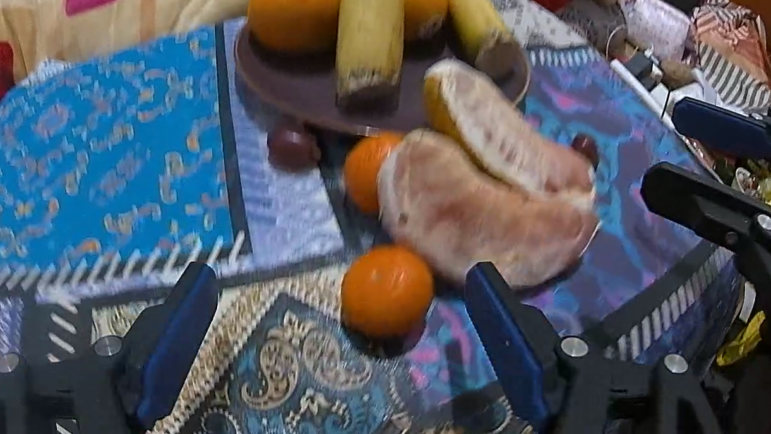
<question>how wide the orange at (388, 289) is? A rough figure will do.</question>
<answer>3 cm</answer>
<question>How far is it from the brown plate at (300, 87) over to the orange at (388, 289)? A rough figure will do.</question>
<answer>14 cm</answer>
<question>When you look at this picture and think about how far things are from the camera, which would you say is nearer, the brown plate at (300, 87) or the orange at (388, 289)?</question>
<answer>The orange</answer>
